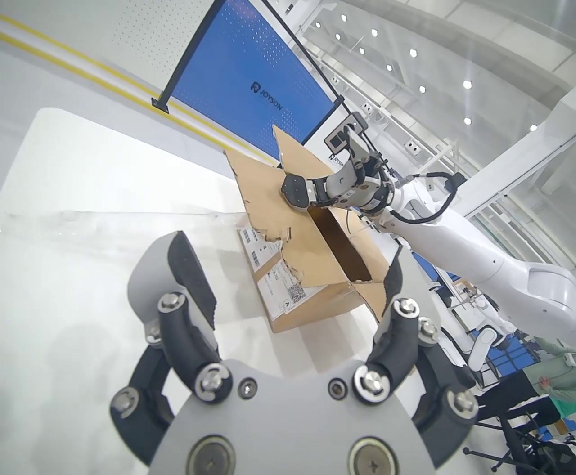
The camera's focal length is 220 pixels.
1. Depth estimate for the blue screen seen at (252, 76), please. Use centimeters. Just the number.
189.8
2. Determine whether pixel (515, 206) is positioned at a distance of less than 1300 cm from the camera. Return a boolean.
True
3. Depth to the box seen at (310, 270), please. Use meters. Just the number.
0.278
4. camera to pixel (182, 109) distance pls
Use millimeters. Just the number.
1926
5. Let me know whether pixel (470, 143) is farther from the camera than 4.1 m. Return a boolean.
True
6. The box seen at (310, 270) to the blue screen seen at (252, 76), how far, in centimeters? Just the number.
224.8
